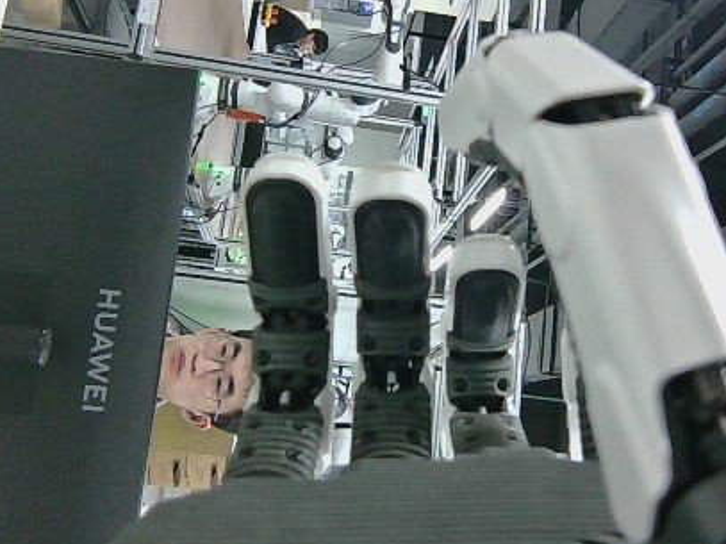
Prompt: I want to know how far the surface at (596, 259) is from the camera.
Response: 0.107 m.

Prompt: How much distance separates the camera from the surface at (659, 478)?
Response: 0.094 m.

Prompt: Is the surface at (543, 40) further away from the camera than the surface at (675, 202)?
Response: Yes.

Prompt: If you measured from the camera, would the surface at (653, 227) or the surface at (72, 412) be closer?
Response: The surface at (653, 227).

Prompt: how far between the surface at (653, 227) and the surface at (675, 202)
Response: 0.005 m.

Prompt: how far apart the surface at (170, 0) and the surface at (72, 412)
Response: 2.079 m.

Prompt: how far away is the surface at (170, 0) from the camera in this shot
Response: 2.553 m.

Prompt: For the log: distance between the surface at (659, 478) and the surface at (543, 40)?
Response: 0.076 m.

